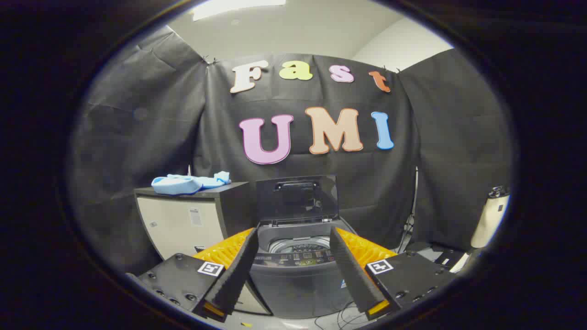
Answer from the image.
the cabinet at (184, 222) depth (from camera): 0.29m.
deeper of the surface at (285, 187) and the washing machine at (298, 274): The surface at (285, 187).
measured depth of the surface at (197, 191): 0.31m.
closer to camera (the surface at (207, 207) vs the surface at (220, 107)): The surface at (207, 207).
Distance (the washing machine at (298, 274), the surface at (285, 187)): 0.38m.
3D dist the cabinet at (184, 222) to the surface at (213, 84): 0.96m.
